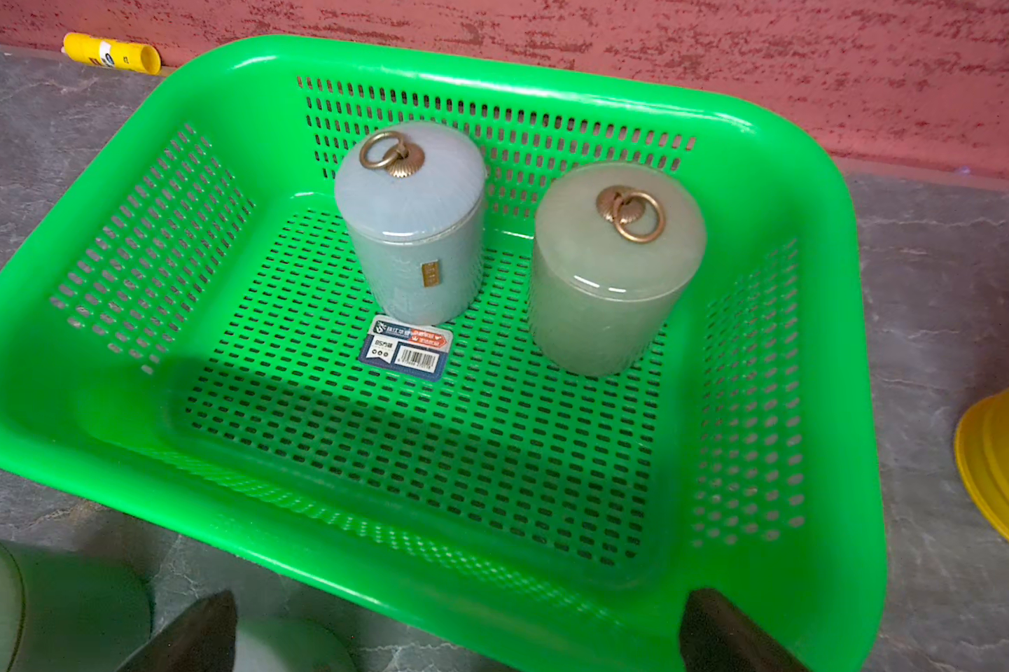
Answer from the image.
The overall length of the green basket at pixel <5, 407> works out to 37.6 centimeters.
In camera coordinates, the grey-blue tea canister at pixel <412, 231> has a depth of 23.1 centimeters.
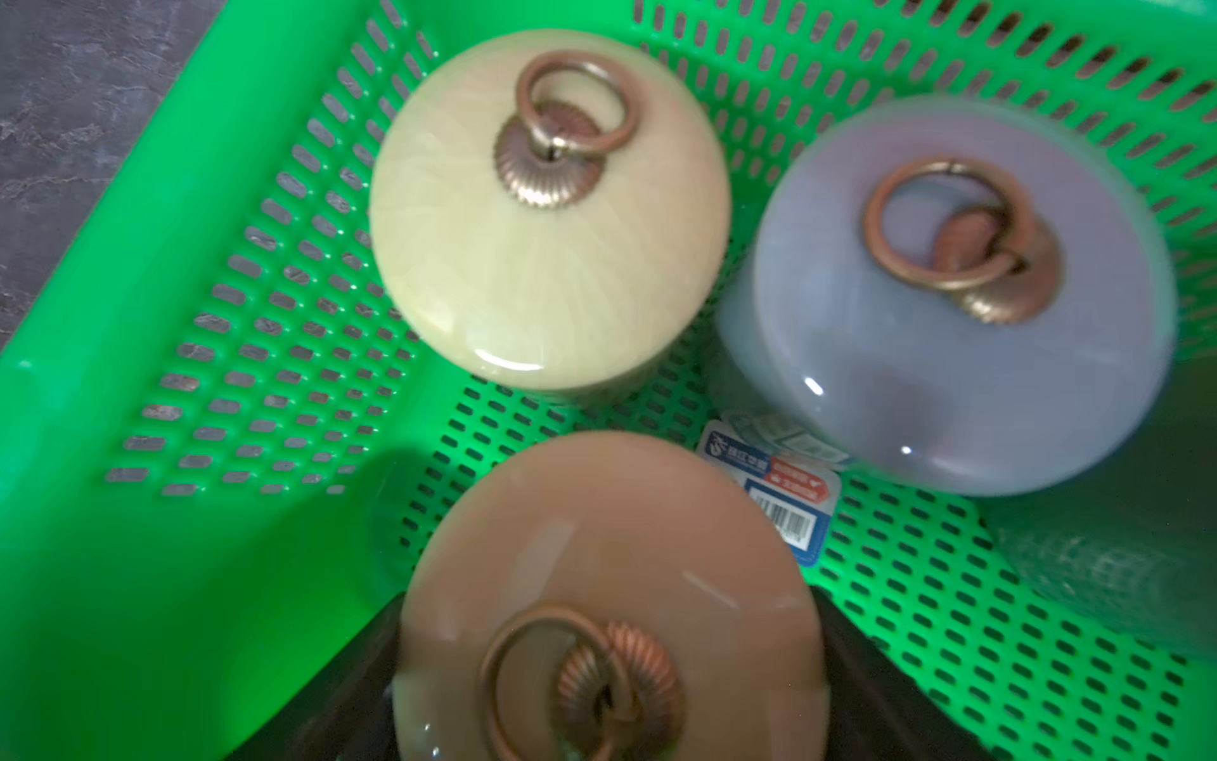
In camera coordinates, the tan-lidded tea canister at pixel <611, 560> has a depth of 6.7 centimeters.
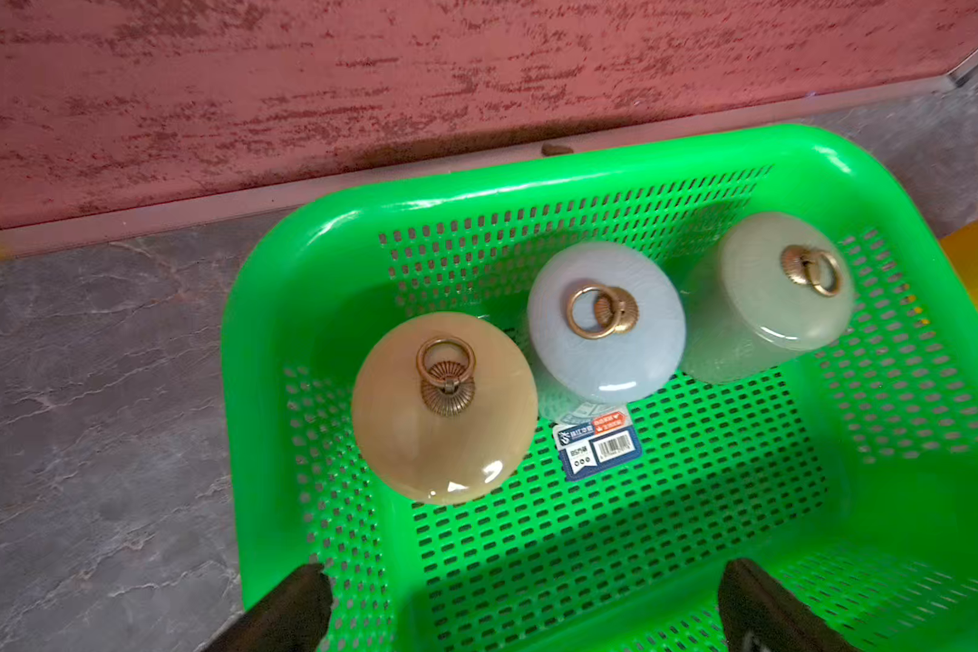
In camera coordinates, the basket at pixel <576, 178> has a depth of 21.4 centimeters.
